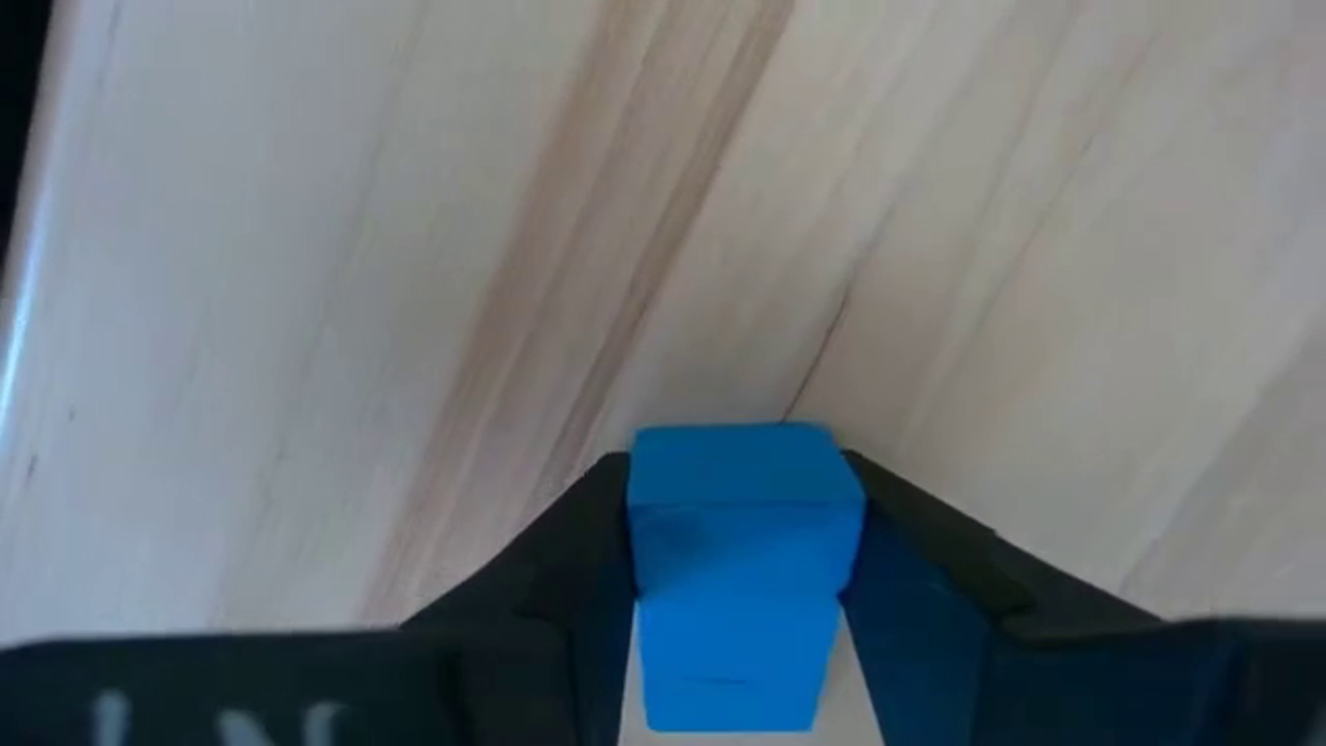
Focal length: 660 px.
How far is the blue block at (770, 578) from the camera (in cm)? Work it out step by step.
Real size ≈ 2.8 cm
Edge pixels: (635, 578), (848, 578)
Size in pixels = 848 - 635 = 213 px
Distance = focal length * real size / size in pixels = 660 * 2.8 / 213 = 8.7 cm
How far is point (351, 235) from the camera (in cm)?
9.2
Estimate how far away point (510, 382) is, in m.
0.098
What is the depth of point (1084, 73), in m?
0.086
